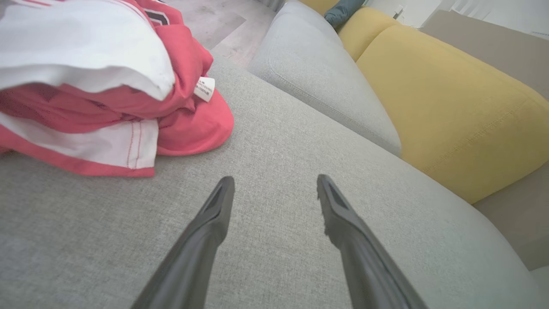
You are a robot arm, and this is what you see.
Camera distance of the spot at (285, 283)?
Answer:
Around 6.4 in
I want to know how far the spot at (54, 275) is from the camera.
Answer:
Around 4.2 in
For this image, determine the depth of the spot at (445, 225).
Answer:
Around 13.6 in
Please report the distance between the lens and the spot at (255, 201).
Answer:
Around 7.6 in
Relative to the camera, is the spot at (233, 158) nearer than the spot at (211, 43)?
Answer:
Yes
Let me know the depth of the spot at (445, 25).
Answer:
Around 50.1 in
